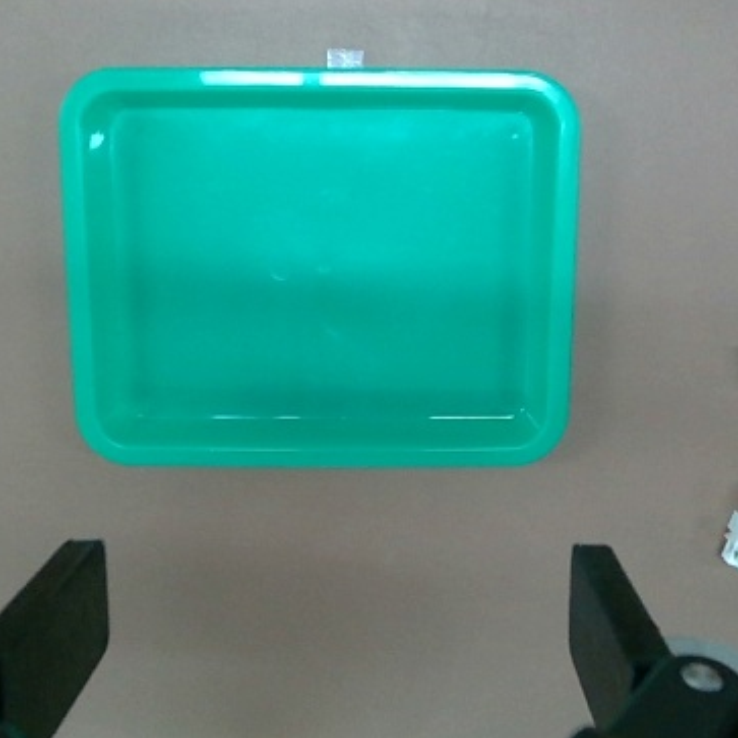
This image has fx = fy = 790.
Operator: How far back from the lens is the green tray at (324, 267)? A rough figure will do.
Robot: 54 centimeters.
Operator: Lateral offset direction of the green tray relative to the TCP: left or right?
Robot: Left.
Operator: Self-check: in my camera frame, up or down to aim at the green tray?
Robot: Up.
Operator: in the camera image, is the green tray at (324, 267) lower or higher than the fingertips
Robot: Higher.
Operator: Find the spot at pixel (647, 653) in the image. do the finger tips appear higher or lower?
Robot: Higher.
